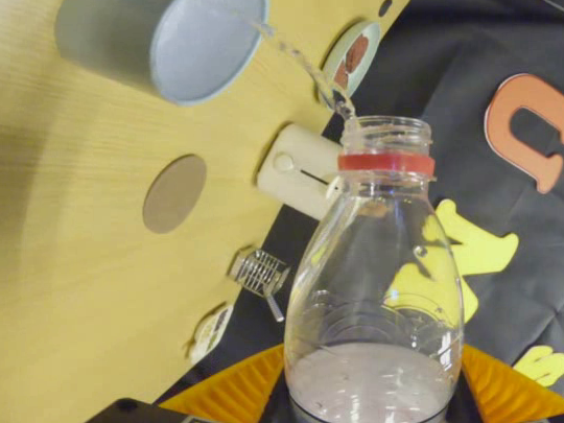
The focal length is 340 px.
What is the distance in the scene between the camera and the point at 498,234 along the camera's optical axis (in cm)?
79.7

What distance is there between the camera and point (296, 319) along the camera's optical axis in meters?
0.105

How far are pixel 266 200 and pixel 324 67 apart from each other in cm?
34.1

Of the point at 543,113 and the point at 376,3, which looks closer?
the point at 376,3

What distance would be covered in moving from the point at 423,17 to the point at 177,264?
91.0 cm

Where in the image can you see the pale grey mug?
(153,27)

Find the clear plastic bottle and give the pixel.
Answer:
(372, 314)

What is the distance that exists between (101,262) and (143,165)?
13.4 centimetres

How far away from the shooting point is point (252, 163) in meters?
0.570

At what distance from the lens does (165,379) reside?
0.743m

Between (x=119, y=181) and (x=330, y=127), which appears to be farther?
(x=330, y=127)

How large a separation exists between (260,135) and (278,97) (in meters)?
0.073

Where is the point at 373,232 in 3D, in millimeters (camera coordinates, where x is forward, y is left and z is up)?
(97, -26, -7)

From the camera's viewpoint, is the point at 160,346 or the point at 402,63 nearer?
the point at 160,346

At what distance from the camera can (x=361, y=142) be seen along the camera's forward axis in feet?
0.329

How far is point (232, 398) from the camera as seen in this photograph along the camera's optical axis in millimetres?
97

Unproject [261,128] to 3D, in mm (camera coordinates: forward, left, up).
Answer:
(517, 36, 144)

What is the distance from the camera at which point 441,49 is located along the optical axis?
2.418 ft

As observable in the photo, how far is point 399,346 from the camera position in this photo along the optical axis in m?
0.087
